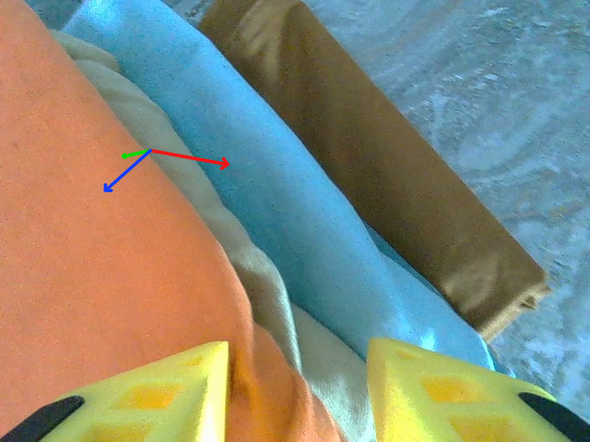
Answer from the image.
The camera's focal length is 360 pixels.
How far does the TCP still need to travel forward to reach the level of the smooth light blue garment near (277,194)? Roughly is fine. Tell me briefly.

About 3in.

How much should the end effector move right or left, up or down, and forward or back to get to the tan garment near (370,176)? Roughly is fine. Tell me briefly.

Move 2in to the right, 0in up and 5in forward.

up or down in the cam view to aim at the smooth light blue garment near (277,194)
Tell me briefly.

It's up.

